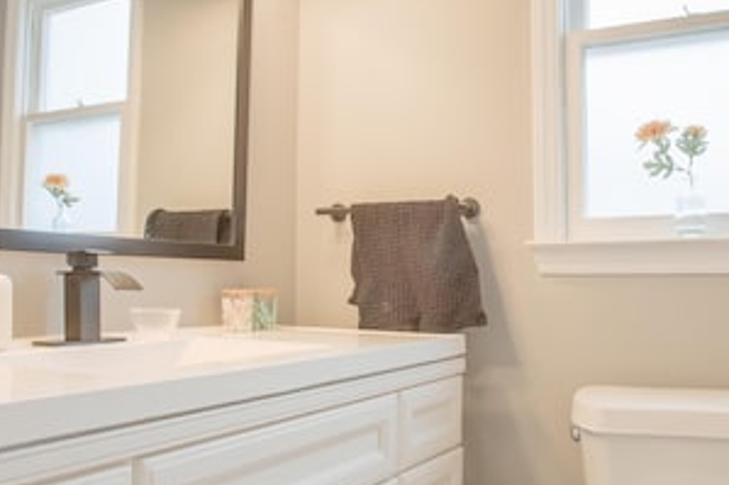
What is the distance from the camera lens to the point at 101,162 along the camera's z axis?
1476mm

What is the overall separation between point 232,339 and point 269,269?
482 mm

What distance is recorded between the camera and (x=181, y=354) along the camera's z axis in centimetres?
128

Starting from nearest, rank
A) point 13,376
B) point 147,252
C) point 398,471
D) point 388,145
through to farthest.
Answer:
point 13,376 → point 398,471 → point 147,252 → point 388,145

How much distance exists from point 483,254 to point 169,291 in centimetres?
78

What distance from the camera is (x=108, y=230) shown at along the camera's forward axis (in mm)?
1491

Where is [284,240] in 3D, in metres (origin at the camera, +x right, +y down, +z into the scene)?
(-0.23, 0.00, 2.00)

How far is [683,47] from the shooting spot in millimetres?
1598

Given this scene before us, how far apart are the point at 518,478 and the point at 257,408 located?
3.05 feet

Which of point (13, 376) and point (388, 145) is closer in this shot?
point (13, 376)

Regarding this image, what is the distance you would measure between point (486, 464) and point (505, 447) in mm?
72

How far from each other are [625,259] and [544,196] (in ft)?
0.83

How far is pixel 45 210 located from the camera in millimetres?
1364

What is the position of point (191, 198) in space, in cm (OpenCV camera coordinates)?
(-42, -10, 169)

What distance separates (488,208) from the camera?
1.73m

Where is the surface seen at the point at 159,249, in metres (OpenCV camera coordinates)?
(-0.47, 0.02, 1.60)

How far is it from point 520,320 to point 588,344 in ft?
0.59

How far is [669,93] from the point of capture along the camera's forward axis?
1.61 metres

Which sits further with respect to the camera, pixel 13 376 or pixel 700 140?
pixel 700 140

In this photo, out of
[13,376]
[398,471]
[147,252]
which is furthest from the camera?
[147,252]

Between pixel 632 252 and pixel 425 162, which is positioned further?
pixel 425 162

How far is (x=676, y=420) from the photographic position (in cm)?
124

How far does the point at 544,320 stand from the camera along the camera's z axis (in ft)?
5.35
